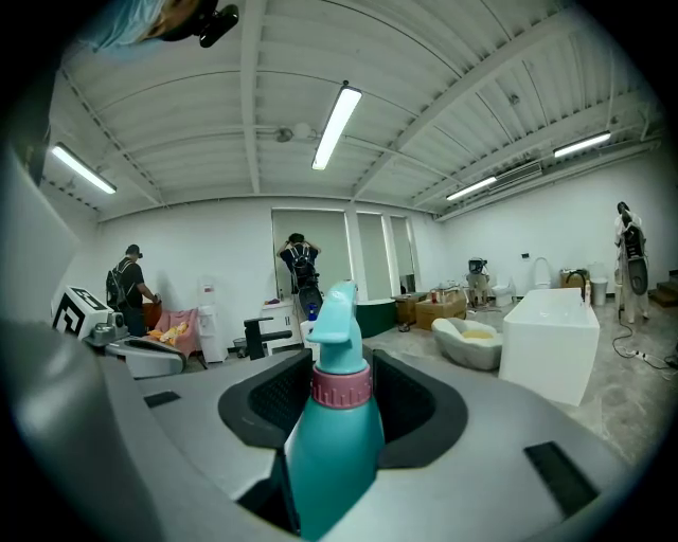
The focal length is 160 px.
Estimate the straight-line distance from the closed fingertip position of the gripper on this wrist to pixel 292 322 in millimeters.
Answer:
2407

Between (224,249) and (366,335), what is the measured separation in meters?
2.904

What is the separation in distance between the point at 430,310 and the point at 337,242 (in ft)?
7.309

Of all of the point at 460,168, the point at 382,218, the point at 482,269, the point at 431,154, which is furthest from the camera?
the point at 382,218

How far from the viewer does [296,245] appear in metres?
2.170

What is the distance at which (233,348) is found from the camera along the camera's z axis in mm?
2284

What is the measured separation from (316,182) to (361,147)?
1129 mm

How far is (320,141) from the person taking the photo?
4.874ft

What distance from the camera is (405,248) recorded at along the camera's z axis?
403.4 centimetres

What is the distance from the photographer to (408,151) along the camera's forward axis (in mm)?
2111

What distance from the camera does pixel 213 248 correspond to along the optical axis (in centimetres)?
232.3

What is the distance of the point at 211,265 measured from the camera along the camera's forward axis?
90.20 inches

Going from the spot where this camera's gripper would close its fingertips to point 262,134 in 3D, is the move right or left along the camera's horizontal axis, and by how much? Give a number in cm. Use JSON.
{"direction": "left", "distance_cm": 99.6}

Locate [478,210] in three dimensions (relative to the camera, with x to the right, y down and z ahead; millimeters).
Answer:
(3567, -1631, 3269)

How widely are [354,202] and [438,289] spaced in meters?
2.571

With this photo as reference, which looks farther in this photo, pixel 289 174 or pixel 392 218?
pixel 392 218

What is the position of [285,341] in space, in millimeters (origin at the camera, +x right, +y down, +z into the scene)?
(-860, 1057, 2257)

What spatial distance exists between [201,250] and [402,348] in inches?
140.65

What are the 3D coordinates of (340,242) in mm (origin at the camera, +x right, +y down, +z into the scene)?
(-25, -634, 3393)

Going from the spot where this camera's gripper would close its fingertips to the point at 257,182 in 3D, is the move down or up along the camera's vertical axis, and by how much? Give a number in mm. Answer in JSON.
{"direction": "up", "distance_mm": 1519}

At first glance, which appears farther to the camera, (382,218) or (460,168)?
(382,218)

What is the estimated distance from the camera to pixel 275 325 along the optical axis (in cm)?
223.5

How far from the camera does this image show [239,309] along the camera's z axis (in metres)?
2.437

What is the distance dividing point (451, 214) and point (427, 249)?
4.118 feet

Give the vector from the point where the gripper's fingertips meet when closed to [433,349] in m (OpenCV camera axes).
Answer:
(1.208, 0.960, 1.692)

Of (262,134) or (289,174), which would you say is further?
(289,174)

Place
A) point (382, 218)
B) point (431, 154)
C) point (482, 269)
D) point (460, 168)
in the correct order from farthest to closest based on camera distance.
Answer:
point (382, 218) → point (482, 269) → point (460, 168) → point (431, 154)
